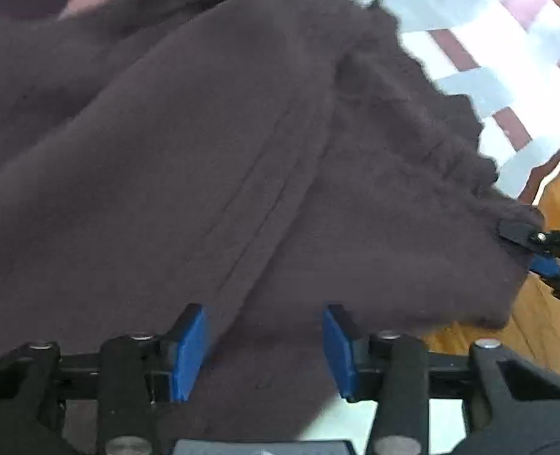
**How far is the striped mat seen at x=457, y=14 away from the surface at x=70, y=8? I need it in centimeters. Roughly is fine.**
56 cm.

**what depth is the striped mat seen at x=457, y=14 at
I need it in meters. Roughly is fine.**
0.61 m.

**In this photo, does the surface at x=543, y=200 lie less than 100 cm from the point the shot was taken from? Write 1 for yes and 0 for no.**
1

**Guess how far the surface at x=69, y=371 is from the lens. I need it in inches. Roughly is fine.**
4 in.

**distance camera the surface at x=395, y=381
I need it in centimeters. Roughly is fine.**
9 cm.

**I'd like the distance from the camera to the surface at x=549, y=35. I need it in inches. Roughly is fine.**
21 in.

